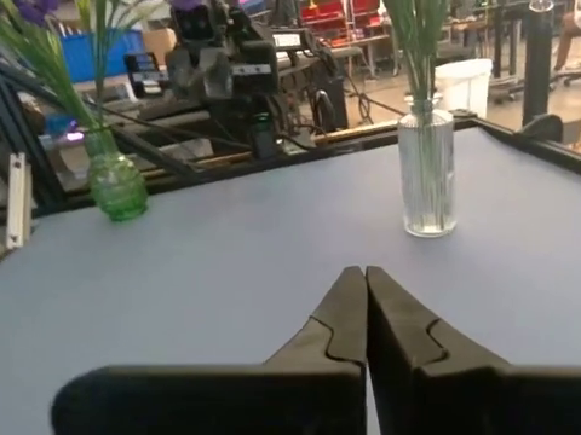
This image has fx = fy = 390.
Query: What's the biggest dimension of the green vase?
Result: 13.1 cm
